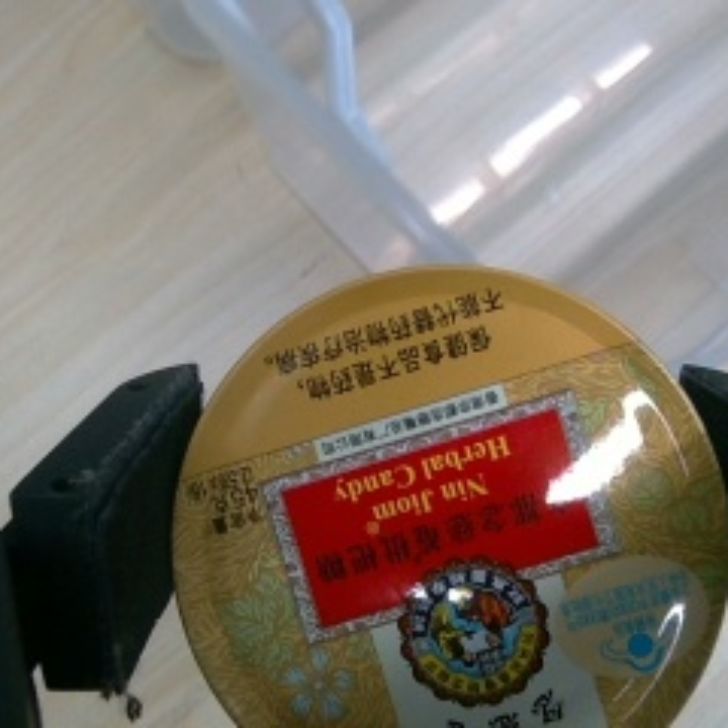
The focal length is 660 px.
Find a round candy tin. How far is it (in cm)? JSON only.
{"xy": [453, 544], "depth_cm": 7.5}
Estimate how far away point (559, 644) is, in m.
0.074
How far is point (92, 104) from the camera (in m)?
0.276
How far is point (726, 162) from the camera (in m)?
0.257
